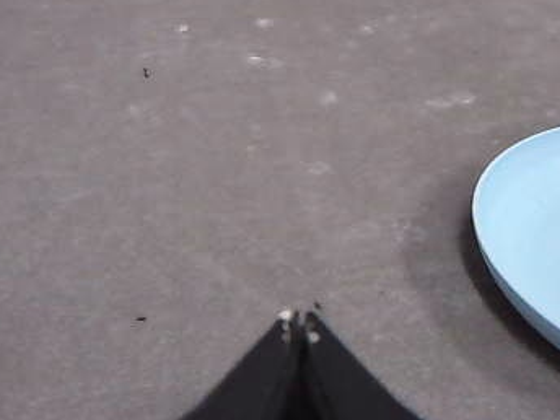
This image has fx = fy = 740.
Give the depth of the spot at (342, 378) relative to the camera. 10.4 cm
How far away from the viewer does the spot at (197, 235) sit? 35.9 cm
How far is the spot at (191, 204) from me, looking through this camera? 38.0 cm
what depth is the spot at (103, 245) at 35.3 cm
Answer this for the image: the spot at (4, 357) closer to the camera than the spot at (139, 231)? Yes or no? Yes
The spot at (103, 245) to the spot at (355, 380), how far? 26.7 cm
